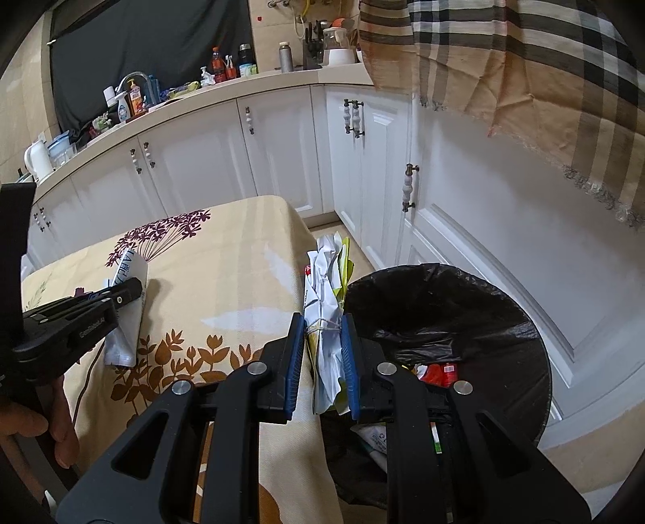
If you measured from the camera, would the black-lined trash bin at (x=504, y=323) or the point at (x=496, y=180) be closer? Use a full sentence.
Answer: In the comparison between the black-lined trash bin at (x=504, y=323) and the point at (x=496, y=180), the closer to the camera is the black-lined trash bin at (x=504, y=323).
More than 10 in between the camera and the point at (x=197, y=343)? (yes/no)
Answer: No.
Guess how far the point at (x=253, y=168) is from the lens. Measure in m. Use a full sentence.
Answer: The point at (x=253, y=168) has a depth from the camera of 0.977 m.
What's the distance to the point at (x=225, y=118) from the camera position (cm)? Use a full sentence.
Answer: The point at (x=225, y=118) is at a depth of 79.6 cm.
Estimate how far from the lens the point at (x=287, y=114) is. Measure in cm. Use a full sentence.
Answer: The point at (x=287, y=114) is at a depth of 86.8 cm.
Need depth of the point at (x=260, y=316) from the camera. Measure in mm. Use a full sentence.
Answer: The point at (x=260, y=316) is at a depth of 169 mm.
